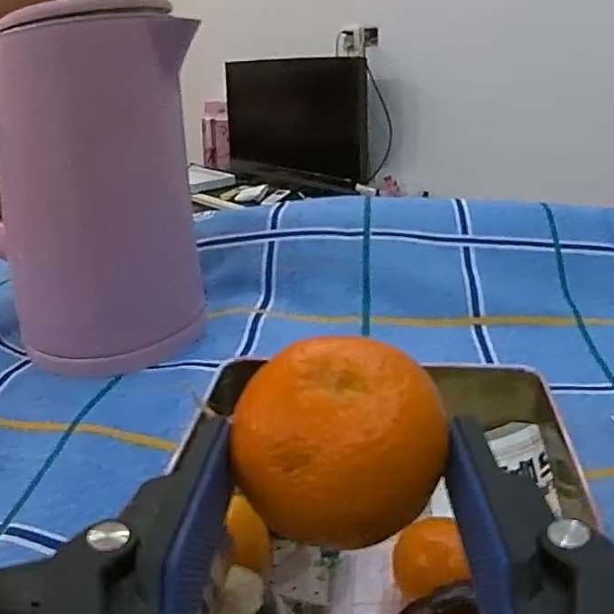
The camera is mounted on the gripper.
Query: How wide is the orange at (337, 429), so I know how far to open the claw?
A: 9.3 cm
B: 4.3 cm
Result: B
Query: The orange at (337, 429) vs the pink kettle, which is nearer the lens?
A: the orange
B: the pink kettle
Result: A
